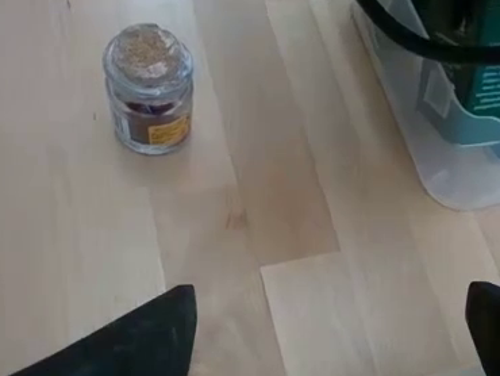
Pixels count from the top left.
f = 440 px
Operator: how far do I still have to push forward to be even with the tiny jar at (146, 57)
Answer in a sentence.
Robot: I'd say 109 millimetres.
Operator: In the hand cam, gripper up or down to aim squarely at the tiny jar at (146, 57)? Answer in a sentence.
Robot: Shift up.
Operator: how much left or right till im lined up with the tiny jar at (146, 57)
Tell me briefly.
Robot: Estimate: 72 millimetres left.
